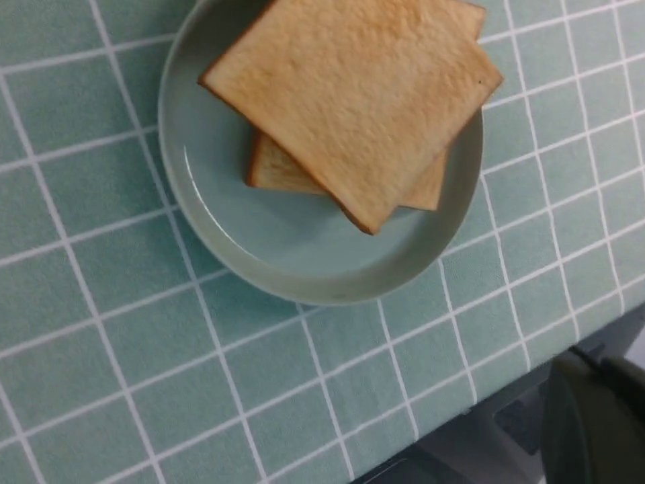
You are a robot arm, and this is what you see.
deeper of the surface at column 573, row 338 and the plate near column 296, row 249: The surface at column 573, row 338.
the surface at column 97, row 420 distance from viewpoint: 29.0 cm.
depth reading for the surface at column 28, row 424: 27.7 cm.
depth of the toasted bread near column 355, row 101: 29.2 cm.
